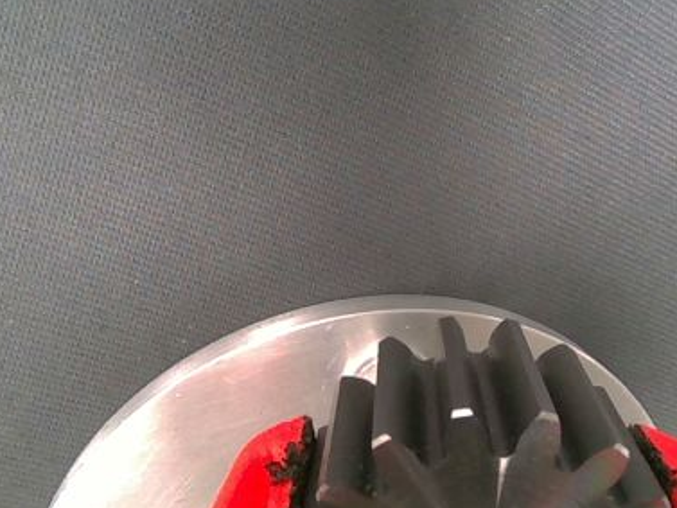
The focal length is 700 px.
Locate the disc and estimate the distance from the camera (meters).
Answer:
(167, 469), 0.119 meters

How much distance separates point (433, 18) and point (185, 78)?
0.039 m

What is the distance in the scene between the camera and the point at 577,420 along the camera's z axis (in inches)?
2.99

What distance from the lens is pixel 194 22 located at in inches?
4.16

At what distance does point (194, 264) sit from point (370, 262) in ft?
0.096

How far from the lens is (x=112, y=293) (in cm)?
11.7

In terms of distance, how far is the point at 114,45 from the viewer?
105 millimetres

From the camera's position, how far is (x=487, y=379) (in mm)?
85

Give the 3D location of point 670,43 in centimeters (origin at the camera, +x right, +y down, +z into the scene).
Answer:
(5.6, -3.6, 11.4)

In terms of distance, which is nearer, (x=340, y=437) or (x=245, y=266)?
(x=340, y=437)

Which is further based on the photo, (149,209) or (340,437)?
(149,209)

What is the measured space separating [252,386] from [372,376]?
2.0 cm

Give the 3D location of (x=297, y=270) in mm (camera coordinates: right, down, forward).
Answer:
(-7, 3, 119)

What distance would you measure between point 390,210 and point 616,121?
42 mm

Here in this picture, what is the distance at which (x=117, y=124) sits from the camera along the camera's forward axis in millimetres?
109

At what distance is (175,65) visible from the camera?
107 mm

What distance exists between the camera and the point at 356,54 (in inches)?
4.31
